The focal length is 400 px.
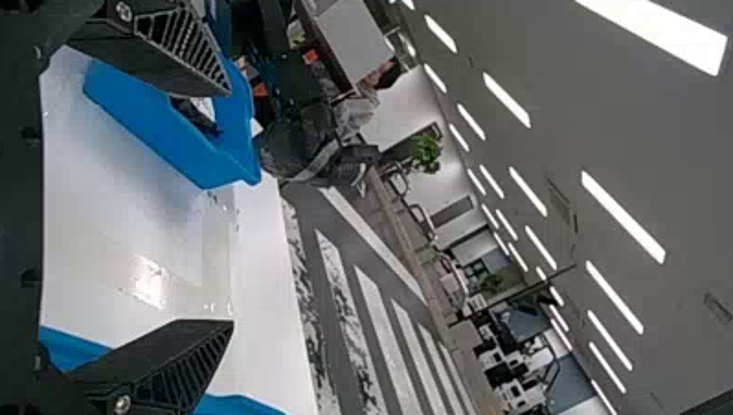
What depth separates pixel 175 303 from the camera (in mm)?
398

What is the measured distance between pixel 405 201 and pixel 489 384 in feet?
13.350

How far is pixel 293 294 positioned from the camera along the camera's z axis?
2.118 ft

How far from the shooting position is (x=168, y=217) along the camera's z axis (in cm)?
46.0

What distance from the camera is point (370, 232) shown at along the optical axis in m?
5.827

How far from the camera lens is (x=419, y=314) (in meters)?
5.817

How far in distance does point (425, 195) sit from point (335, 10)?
22.560ft

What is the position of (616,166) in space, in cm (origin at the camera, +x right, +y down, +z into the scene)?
(242.9, -40.2, 378.7)

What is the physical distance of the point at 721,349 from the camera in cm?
374.3

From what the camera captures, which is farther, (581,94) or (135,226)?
(581,94)

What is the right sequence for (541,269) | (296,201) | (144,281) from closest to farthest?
1. (144,281)
2. (296,201)
3. (541,269)

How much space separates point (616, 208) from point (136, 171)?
15.538 feet

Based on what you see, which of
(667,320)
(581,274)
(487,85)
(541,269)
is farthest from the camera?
(541,269)

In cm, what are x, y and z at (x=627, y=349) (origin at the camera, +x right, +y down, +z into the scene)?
(439.2, 240.3, 655.2)

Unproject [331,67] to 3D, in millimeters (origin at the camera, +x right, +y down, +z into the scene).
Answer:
(-167, -678, 1922)

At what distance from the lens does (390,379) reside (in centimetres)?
323.6

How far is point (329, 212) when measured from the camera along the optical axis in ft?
14.158

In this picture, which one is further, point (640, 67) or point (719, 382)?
point (719, 382)

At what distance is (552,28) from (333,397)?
3.585 m

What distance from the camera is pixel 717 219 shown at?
280.6cm

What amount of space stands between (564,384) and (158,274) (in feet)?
34.850

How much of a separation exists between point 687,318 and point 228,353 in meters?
5.123

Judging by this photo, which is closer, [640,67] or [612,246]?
[640,67]
